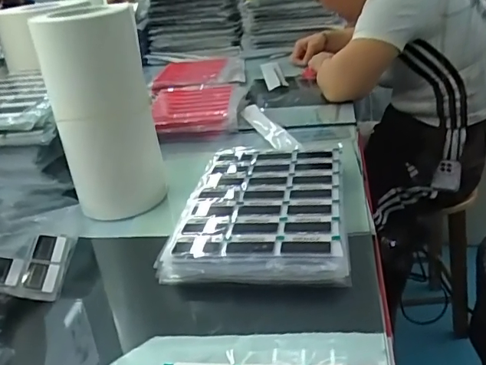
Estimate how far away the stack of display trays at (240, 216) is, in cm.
67.5
